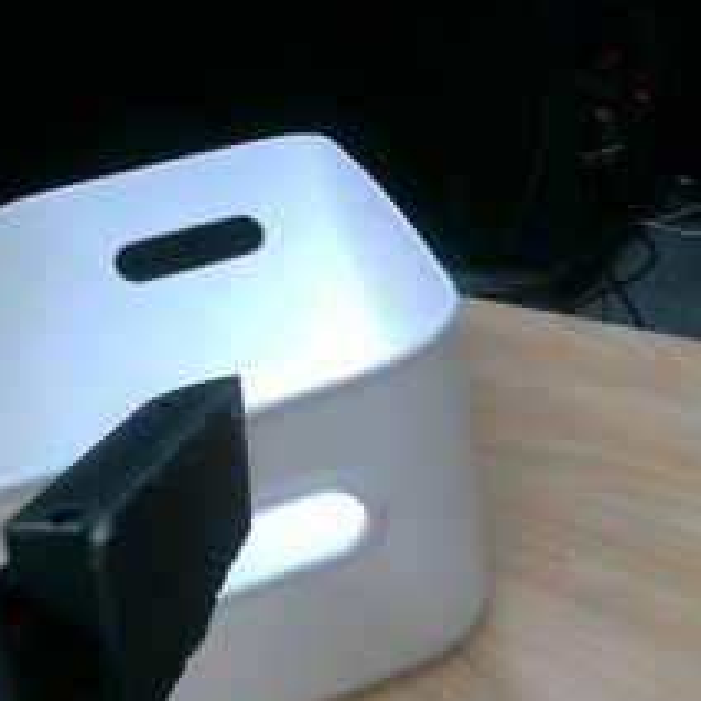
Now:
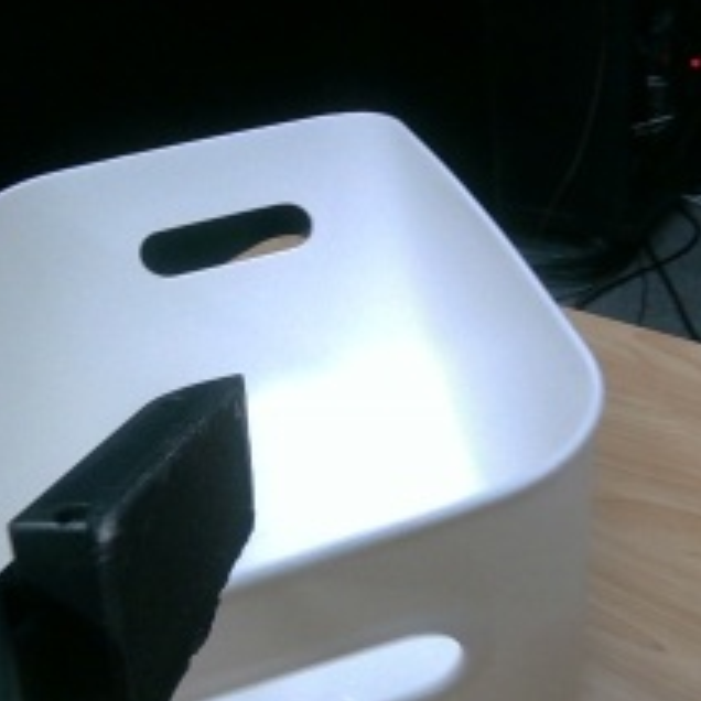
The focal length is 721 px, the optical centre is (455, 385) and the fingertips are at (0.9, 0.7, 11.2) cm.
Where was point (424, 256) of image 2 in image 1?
[357, 252]
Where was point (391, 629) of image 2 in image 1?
[301, 485]
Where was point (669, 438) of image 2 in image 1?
[581, 400]
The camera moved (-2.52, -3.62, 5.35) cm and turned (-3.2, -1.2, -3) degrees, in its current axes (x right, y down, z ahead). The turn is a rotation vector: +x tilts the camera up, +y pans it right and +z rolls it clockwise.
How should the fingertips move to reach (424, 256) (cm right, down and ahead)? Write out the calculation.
Same point in image 1: (357, 252)
Lens distortion: small
Corrected for the turn = (357, 252) rotated by (3.2, 1.2, 3) degrees = (379, 206)
Disparity in y = 206 − 256 = -50 px
Pixels from centre = 206 − 385 = -179 px
Depth = (focal length × move down − pixels from centre × move ahead) / disparity = (721 × (-3.62) − (-179) × 5.35) / (-50) = (-2610.02 − (-957.65)) / (-50) = -1652.37 / (-50) = 33.0 cm
Right of the camera = (x − centre x) × depth / focal length = (424 − 455) × 33.0 / 721 = -1.4 cm
Down from the camera = (y − centre y) × depth / focal length = (256 − 385) × 33.0 / 721 = -5.9 cm
Offset = (right, down, depth) − fingertips = (-1.4, -5.9, 33.0) − (0.9, 0.7, 11.2) = (-2.3, -6.6, 21.8) cm
If I closed now, would that point be between the fingertips? no
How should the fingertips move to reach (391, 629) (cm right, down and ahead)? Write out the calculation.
Same point in image 1: (301, 485)
Lens distortion: small
Corrected for the turn = (301, 485) rotated by (3.2, 1.2, 3) degrees = (314, 436)
Disparity in y = 436 − 629 = -193 px
Pixels from centre = 436 − 385 = 51 px
Depth = (focal length × move down − pixels from centre × move ahead) / disparity = (721 × (-3.62) − 51 × 5.35) / (-193) = (-2610.02 − 272.85) / (-193) = -2882.87 / (-193) = 14.9 cm
Right of the camera = (x − centre x) × depth / focal length = (391 − 455) × 14.9 / 721 = -1.3 cm
Down from the camera = (y − centre y) × depth / focal length = (629 − 385) × 14.9 / 721 = 5.0 cm
Offset = (right, down, depth) − fingertips = (-1.3, 5.0, 14.9) − (0.9, 0.7, 11.2) = (-2.2, 4.3, 3.7) cm
If I closed now, would that point be between the fingertips? no
